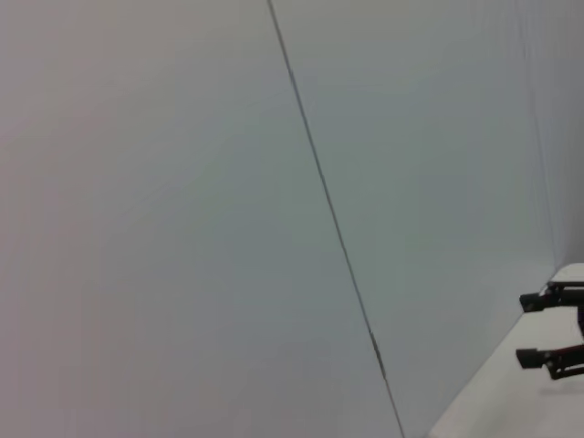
(1) Along the viewing direction, how far away is the surface at (310, 59)?
A. 75.5 cm
B. 45.5 cm
C. 27.5 cm
Solution: B
(2) How far apart, point to point, are the surface at (526, 276) and the surface at (480, 224)?
A. 15.8 cm
B. 8.8 cm
Solution: A
(3) dist the surface at (312, 306) to the surface at (247, 372)?
A. 8.3 cm
B. 5.1 cm
Solution: A
